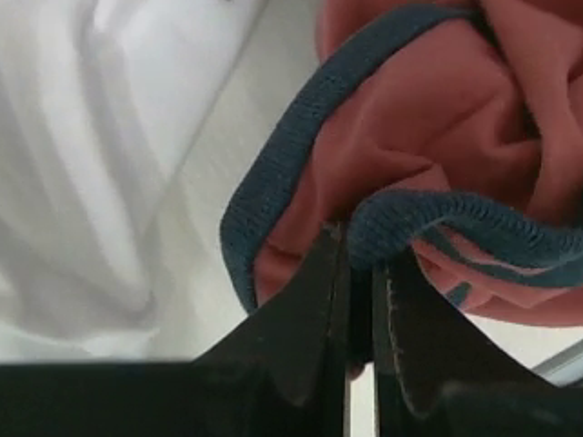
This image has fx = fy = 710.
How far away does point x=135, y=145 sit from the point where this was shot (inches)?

9.4

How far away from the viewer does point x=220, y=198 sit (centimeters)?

25.3

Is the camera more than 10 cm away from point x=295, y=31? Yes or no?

yes

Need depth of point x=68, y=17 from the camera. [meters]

0.222

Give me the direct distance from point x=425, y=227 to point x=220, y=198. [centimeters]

14.2

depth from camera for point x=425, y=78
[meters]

0.144

